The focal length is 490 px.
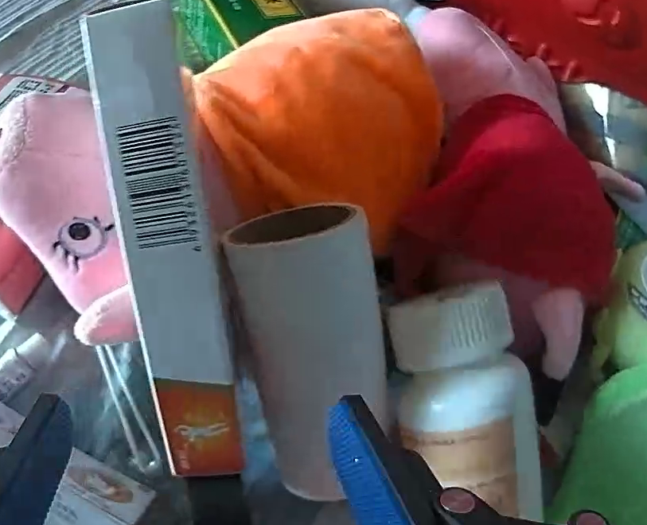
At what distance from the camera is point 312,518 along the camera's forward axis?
7.08 inches

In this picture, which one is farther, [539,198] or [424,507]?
[539,198]

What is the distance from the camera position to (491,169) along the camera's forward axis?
0.175 metres

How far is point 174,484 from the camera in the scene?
17.6cm

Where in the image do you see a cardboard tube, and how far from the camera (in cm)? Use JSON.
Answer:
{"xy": [309, 319], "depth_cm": 13.6}

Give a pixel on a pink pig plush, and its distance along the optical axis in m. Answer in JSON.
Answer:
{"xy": [50, 208], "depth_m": 0.136}

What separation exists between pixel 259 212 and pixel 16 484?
0.380ft

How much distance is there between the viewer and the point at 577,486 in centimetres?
17.9

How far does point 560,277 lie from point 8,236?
0.215 meters

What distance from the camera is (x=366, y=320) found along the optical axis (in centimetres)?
14.5

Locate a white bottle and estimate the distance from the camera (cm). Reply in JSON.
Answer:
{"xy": [464, 383], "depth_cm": 15.1}

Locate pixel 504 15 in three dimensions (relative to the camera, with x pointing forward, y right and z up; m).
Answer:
(0.290, 0.133, 0.163)

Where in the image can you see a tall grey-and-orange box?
(165,239)

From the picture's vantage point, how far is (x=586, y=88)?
0.790 feet

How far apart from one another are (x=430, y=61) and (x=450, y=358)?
0.154 m

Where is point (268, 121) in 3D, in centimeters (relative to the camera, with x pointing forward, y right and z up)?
(16.4, -1.8, 4.8)

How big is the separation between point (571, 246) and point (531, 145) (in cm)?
4.1

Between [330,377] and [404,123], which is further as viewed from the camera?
[404,123]

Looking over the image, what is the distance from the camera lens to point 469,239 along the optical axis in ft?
0.574

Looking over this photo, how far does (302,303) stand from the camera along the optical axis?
0.135 meters
